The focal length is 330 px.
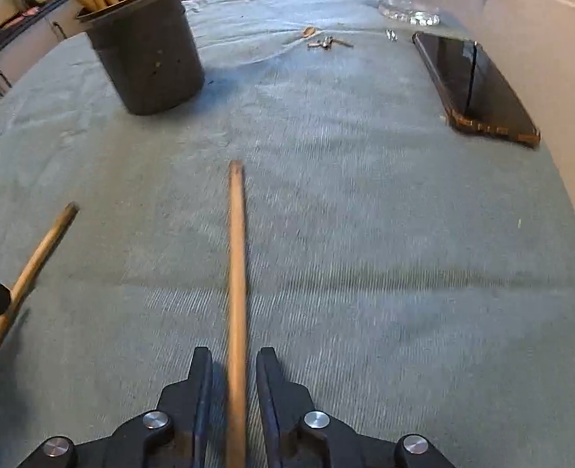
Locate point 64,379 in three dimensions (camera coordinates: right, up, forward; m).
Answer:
(-0.108, -0.070, 0.121)

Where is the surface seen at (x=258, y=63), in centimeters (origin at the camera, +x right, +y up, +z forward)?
(-1.9, 15.0, 25.8)

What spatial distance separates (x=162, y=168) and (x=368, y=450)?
0.188 m

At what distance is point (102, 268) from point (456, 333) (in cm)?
18.0

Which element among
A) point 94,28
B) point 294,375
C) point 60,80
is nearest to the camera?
point 294,375

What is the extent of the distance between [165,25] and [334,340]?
0.724 ft

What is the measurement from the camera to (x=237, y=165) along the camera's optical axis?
18.7cm

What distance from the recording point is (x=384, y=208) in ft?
0.541

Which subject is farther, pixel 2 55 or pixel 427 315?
pixel 2 55

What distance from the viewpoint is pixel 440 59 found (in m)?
0.241

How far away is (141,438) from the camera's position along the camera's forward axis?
59 millimetres

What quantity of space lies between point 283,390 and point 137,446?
0.155 feet

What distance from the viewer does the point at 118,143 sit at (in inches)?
8.54

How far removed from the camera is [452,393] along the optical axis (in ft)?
0.364

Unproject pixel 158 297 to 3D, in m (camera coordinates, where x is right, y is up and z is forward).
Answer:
(-0.061, -0.030, 0.144)

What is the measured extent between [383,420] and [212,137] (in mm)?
188

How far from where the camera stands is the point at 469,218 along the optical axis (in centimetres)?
15.8

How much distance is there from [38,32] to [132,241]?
141.8cm

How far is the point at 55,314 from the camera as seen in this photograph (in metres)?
0.141

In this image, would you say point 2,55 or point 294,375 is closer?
point 294,375

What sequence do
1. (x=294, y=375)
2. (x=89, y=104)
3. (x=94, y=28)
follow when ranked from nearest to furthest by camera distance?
(x=294, y=375) → (x=94, y=28) → (x=89, y=104)

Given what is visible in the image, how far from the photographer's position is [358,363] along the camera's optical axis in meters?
0.122

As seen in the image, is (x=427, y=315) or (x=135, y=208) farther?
(x=135, y=208)
